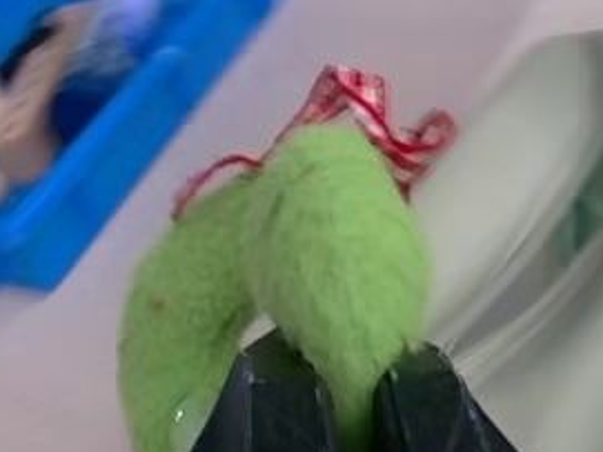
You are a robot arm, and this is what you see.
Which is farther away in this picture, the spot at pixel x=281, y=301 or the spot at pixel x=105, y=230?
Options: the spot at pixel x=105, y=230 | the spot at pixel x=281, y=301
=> the spot at pixel x=105, y=230
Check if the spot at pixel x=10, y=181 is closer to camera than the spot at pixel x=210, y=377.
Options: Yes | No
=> No
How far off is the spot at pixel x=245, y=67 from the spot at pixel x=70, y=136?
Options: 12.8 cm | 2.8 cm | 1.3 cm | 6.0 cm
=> 12.8 cm
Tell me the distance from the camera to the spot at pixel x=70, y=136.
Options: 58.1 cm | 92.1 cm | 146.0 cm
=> 58.1 cm
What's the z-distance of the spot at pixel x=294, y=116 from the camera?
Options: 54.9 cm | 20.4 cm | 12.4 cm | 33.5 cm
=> 54.9 cm
